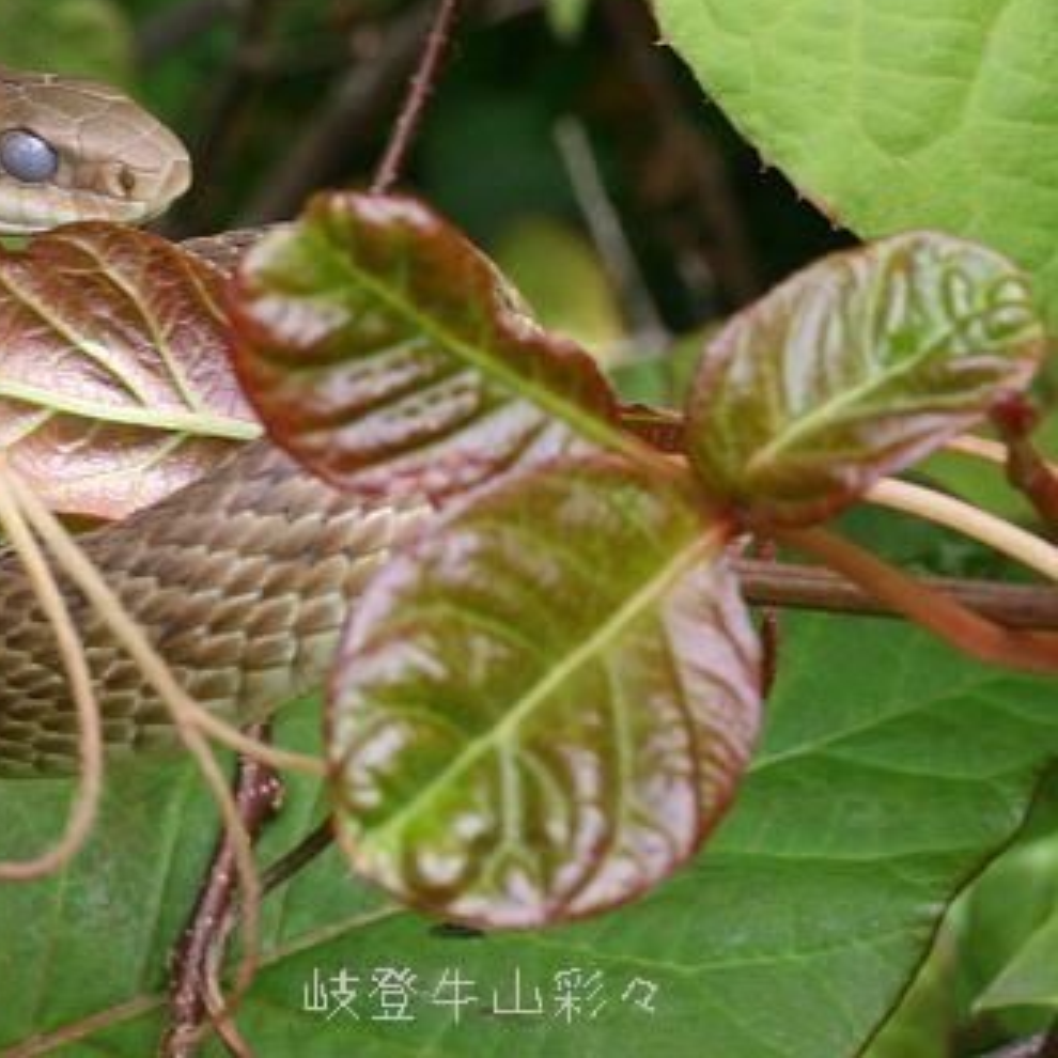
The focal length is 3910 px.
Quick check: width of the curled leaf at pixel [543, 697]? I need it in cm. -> 4.1 cm
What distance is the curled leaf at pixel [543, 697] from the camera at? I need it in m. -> 0.385 m
